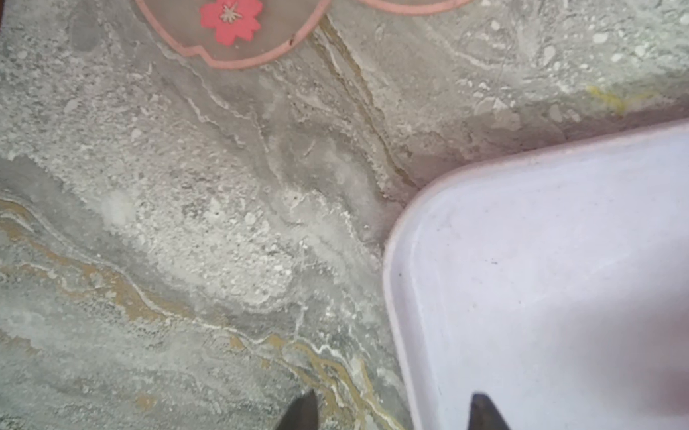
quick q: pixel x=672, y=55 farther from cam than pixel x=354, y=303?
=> no
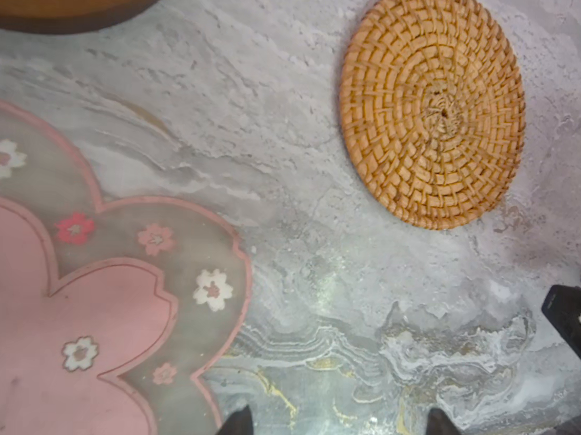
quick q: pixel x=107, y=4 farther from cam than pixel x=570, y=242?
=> no
